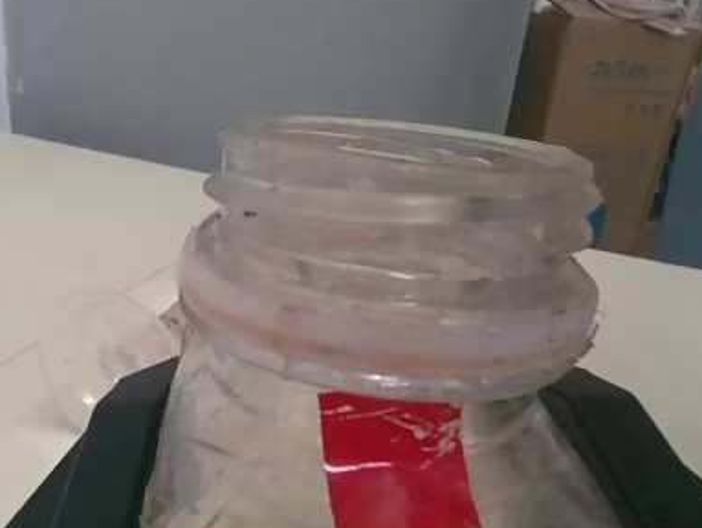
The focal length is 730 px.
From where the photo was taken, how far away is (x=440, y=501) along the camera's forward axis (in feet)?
0.202

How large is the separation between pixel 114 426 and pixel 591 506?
0.151ft

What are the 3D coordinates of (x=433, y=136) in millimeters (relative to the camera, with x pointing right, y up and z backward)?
(8, 13, -76)

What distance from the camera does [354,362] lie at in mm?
63

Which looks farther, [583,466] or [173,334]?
[173,334]

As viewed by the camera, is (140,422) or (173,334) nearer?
(140,422)

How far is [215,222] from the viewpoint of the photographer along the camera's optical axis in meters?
0.068

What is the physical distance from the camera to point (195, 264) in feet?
0.223

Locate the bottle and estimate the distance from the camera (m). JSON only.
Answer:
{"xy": [391, 420], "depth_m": 0.066}

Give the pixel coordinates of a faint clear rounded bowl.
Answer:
[98, 356]

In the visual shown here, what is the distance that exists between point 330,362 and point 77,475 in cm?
2.6

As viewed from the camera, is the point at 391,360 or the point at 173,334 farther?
the point at 173,334

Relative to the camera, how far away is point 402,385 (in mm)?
64

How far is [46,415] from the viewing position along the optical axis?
28.9 centimetres

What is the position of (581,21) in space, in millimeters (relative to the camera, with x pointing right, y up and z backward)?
(346, 365, -1152)

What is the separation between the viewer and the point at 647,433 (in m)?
0.075

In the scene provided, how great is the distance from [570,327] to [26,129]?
89.7 cm

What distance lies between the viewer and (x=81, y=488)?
6.4 cm
